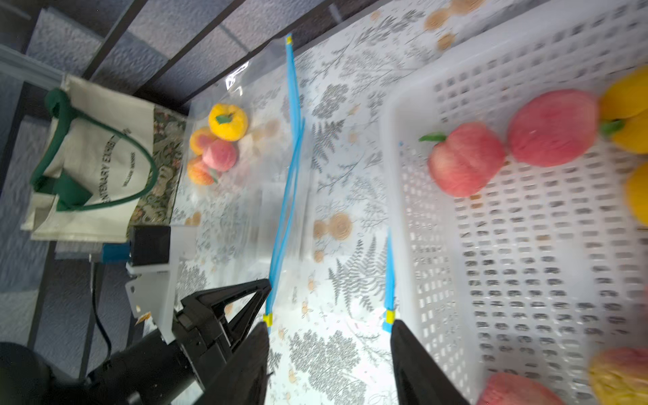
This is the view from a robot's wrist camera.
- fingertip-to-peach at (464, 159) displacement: 12.7 centimeters to the right, 2.8 centimeters up, 14.5 centimeters forward.
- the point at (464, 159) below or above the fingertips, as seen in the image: Above.
